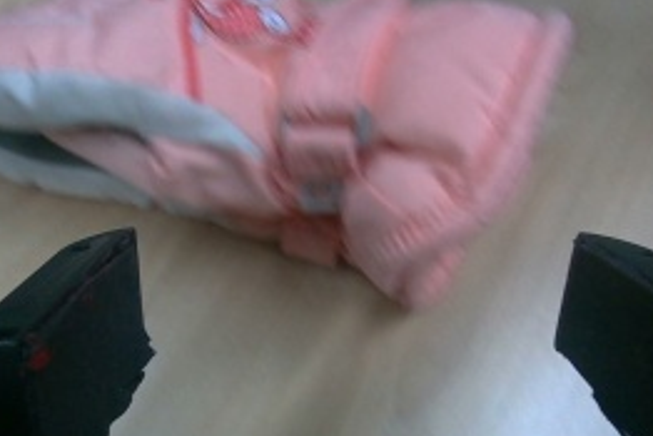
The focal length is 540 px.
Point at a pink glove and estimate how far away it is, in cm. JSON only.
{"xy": [322, 125], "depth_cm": 14.9}
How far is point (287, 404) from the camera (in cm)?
19.3
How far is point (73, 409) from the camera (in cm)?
7.2
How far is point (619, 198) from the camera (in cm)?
23.3
